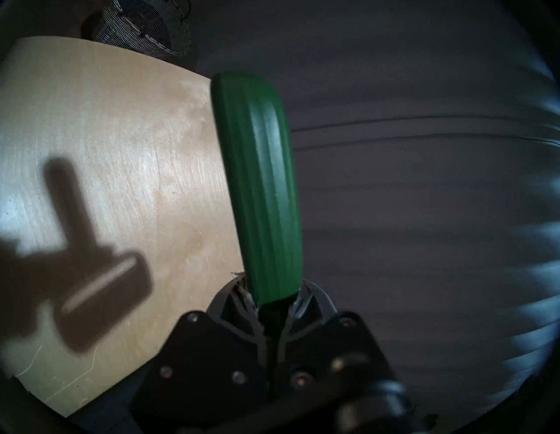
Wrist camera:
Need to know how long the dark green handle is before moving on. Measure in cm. It measures roughly 8.9 cm.
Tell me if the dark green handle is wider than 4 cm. No.
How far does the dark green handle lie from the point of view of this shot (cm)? The dark green handle sits about 6.8 cm away.
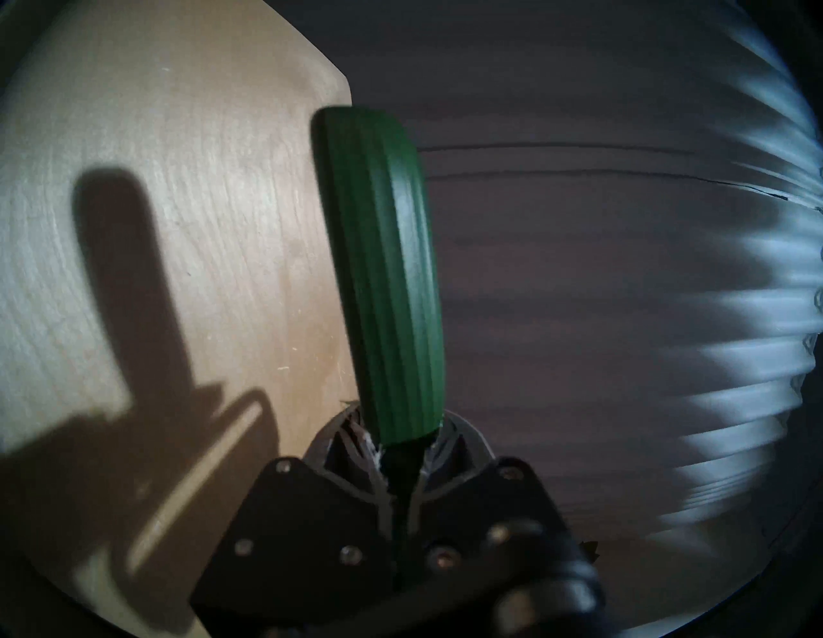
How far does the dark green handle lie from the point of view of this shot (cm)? The dark green handle sits about 6.7 cm away.
